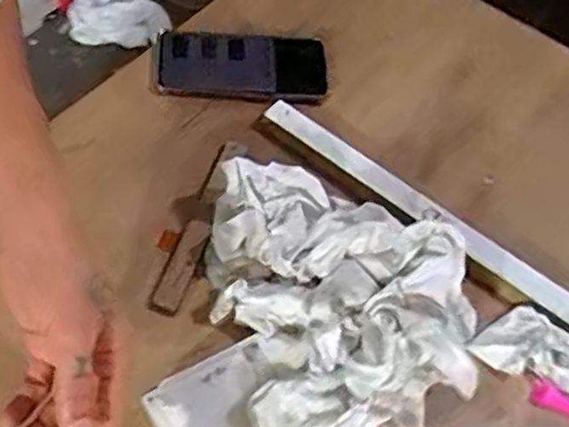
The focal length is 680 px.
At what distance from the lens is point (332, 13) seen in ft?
2.515

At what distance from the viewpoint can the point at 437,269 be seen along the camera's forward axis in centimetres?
48.5

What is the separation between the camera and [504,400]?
1.843 ft

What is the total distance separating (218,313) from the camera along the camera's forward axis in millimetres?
528

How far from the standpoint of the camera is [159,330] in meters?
0.524

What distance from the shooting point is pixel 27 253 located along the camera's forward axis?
0.377 m

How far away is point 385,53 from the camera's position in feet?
2.393

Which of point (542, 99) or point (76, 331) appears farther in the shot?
point (542, 99)

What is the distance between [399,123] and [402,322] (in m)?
0.299

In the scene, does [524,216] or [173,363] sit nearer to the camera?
[173,363]

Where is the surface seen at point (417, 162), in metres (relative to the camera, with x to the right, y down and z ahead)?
(0.127, -0.050, 0.712)

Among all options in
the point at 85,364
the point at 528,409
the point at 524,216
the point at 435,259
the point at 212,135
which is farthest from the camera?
the point at 524,216

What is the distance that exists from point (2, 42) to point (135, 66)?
0.255 m

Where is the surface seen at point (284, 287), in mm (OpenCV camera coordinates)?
(-2, 54, 506)

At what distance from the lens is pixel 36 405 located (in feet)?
1.319

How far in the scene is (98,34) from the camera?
1.860m

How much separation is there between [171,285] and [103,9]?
1.530 m

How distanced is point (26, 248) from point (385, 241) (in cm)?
25.6

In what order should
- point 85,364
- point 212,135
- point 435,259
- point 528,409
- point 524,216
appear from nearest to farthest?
point 85,364 → point 435,259 → point 528,409 → point 212,135 → point 524,216

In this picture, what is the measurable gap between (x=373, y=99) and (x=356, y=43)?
0.218ft

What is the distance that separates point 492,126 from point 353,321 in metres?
0.432

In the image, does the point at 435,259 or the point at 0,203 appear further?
the point at 435,259

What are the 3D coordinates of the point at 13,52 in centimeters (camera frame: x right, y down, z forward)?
(-16.6, -9.9, 39.7)
